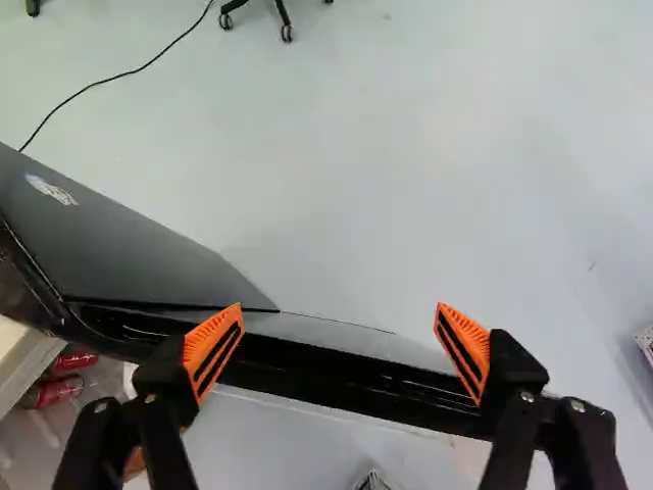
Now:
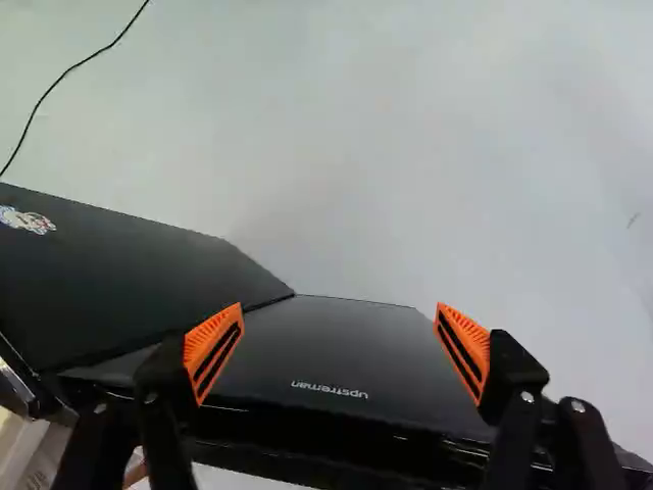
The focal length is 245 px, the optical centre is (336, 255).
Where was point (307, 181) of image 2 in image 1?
[302, 206]
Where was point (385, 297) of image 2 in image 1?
[366, 321]
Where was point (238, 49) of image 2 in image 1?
[252, 91]
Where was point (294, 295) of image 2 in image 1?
[279, 311]
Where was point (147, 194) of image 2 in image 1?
[145, 203]
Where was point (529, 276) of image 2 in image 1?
[499, 309]
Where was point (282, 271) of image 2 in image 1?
[268, 287]
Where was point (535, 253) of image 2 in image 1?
[504, 289]
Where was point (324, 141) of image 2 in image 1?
[321, 174]
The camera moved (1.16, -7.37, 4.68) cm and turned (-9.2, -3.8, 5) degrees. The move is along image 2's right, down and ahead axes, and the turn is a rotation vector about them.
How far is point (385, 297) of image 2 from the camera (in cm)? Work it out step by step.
Same point in image 1: (366, 321)
Lens distortion: small
Corrected for the turn = (366, 321) rotated by (9.2, 3.8, -5) degrees = (385, 277)
Parallax in y = 277 - 297 = -20 px
Pixels from centre = 277 - 255 = 22 px
Depth = (focal length * move down - pixels from centre * move ahead) / parallax = (245 * (-7.37) - 22 * 4.68) / (-20) = (-1805.65 - 102.96) / (-20) = -1908.61 / (-20) = 95.4 cm
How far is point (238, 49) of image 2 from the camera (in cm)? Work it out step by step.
Same point in image 1: (252, 91)
Lens distortion: small
Corrected for the turn = (252, 91) rotated by (9.2, 3.8, -5) degrees = (243, 40)
Parallax in y = 40 - 49 = -9 px, too small to triangulate
Depth ~ 111.2 cm
